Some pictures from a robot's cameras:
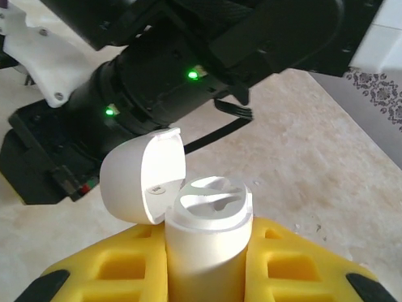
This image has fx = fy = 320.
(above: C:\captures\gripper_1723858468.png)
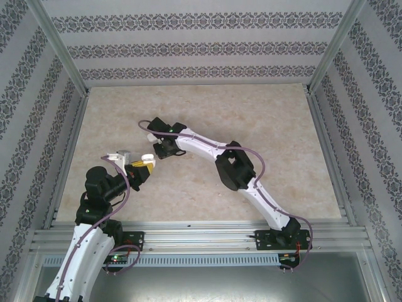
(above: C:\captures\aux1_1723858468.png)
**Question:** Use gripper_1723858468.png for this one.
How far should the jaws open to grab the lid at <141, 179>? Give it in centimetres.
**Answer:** approx. 2.1cm

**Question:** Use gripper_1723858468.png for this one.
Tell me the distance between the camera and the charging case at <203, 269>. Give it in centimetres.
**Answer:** approx. 7.0cm

